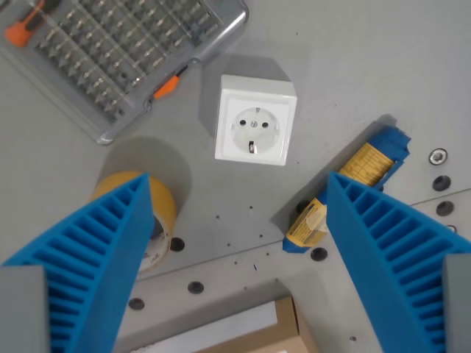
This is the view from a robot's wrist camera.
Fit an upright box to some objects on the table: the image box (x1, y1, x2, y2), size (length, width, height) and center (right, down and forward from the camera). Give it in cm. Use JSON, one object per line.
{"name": "white power socket", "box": [215, 75, 297, 165], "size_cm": [6.2, 6.1, 5.1], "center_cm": [1.5, -5.0, 38.2]}

